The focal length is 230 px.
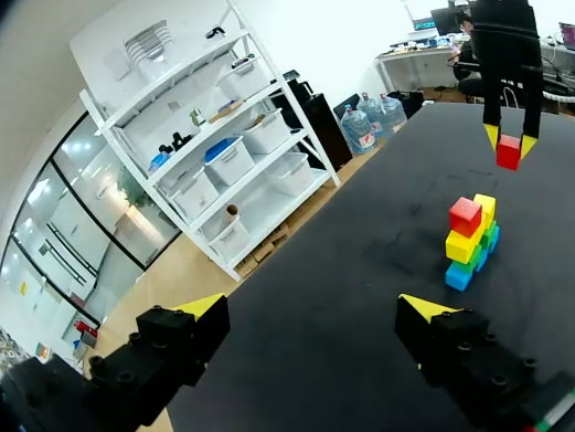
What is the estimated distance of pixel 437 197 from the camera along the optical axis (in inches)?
14.72

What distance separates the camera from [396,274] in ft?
1.043

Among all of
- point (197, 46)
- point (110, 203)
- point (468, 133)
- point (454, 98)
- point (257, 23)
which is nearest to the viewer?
point (468, 133)

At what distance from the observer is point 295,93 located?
176.8 cm

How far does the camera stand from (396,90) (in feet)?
7.888

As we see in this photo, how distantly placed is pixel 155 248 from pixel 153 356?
11.075ft

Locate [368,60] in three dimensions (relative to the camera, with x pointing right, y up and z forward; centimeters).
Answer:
(87.8, 179.2, 211.2)

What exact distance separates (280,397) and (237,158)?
137.8cm

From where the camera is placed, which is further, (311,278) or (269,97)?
(269,97)

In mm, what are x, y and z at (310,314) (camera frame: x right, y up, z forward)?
(35, -159, 351)

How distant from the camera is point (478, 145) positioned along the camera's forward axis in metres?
0.396

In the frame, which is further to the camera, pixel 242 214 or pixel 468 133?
pixel 242 214

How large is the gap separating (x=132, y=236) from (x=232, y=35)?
2.734m

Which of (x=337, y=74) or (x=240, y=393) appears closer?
(x=240, y=393)

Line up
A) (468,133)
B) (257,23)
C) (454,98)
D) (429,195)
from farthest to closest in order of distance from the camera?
(454,98), (257,23), (468,133), (429,195)

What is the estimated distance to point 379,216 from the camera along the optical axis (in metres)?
0.426

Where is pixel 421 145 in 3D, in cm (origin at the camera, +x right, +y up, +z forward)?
(34.7, 18.7, 51.8)

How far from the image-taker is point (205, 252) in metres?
1.522

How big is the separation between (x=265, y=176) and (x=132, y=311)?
2277 mm

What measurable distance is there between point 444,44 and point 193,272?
3.345m

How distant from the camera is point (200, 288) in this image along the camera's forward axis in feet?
6.059

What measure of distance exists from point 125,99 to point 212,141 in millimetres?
828

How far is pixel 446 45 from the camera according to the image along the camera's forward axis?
1348mm
